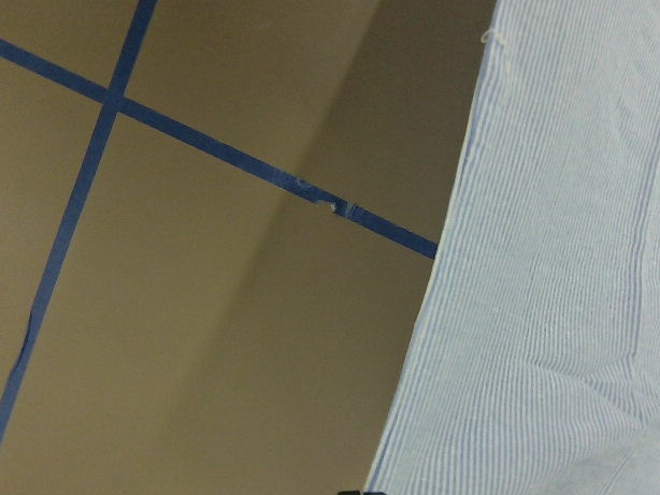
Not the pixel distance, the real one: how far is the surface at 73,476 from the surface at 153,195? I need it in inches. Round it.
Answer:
8 inches.
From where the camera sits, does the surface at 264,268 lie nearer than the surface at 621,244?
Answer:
No.
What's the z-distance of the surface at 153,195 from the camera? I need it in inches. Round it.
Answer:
12 inches.
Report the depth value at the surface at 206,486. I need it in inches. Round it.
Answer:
14 inches.
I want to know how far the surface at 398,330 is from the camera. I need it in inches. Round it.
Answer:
13 inches.
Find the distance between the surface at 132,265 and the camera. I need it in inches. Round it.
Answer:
13 inches.
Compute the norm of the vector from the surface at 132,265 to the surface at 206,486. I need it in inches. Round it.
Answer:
6 inches.
